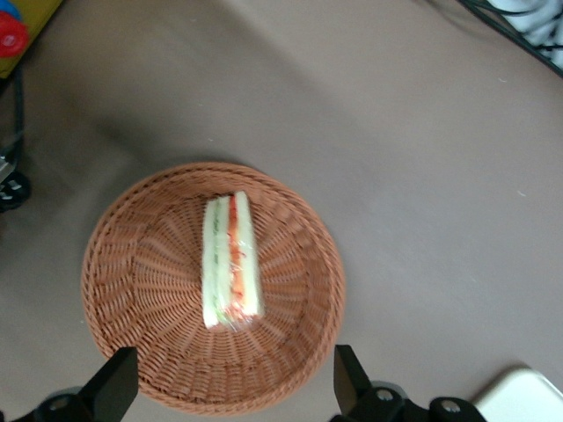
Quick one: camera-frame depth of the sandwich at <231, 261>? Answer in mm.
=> 325
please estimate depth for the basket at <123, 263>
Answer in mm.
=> 405
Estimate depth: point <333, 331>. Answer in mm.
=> 379
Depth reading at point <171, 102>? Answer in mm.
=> 401
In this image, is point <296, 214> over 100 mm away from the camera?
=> Yes
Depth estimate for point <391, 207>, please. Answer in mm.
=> 417
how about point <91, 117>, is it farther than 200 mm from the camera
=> Yes
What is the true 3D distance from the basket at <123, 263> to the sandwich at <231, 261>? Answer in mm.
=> 163
